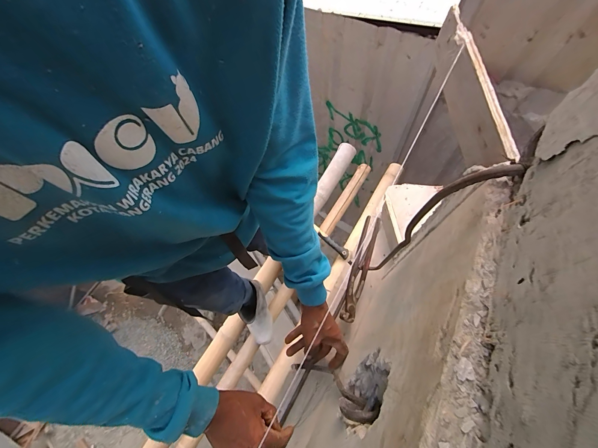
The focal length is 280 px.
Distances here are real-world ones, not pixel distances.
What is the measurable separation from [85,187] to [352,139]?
1.759 meters

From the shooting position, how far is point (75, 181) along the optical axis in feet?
0.611

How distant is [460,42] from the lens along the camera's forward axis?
0.305 m

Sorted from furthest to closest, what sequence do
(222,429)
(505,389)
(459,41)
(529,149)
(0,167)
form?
(222,429)
(459,41)
(529,149)
(0,167)
(505,389)

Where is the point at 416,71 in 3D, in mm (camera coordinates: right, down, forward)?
(533, -693, 1256)

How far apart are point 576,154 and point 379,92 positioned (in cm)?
148.0

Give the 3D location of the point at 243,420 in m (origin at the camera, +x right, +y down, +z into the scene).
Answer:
(-0.073, 0.260, 0.366)

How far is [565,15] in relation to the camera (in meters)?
0.886

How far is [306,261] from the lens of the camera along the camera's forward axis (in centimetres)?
40.5

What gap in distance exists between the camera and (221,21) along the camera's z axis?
0.189 metres

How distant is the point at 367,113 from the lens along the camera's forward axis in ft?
5.137

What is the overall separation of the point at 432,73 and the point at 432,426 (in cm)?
140.5

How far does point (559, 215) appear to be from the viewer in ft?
0.446

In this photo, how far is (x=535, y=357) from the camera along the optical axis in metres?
0.118

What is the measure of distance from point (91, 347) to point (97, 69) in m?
0.268

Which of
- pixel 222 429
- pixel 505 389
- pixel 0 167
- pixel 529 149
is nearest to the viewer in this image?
pixel 505 389

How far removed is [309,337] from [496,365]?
333mm

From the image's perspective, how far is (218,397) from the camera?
36.9cm

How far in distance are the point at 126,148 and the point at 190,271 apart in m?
0.294

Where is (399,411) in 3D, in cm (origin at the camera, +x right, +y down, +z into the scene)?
(6.7, 12.5, 18.4)

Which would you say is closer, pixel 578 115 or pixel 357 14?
pixel 578 115

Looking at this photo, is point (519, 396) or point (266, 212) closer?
point (519, 396)

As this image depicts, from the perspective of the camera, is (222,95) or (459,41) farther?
(459,41)
